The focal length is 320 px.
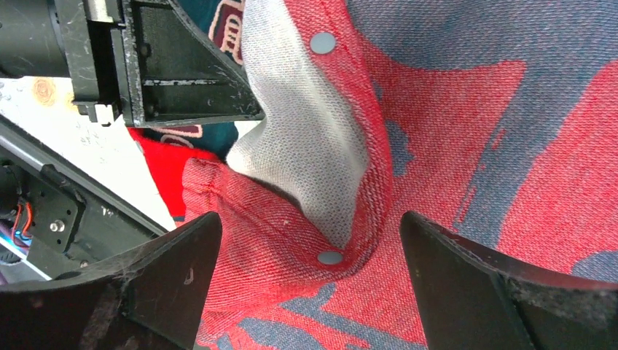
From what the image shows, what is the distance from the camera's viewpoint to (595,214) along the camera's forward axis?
0.492 feet

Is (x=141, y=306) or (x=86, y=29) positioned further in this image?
(x=86, y=29)

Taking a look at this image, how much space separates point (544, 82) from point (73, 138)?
0.420 meters

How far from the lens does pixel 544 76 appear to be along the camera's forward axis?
144mm

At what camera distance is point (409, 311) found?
177 millimetres

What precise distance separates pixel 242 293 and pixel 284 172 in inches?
2.85

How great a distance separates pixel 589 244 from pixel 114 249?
0.407 metres

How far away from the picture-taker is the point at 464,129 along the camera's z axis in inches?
6.19

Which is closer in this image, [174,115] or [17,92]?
[174,115]

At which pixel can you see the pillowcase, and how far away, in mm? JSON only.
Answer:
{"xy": [452, 146], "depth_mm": 160}

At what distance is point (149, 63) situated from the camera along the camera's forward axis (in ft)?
0.544

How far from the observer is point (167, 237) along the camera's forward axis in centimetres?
10.7

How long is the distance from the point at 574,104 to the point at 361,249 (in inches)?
4.66

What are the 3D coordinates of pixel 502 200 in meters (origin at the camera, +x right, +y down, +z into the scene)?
(0.096, 0.011, 0.157)

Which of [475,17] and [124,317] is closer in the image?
[124,317]

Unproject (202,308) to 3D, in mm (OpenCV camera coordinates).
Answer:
(-44, 51, 124)

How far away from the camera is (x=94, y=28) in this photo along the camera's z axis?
0.460 feet

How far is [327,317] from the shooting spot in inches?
7.47
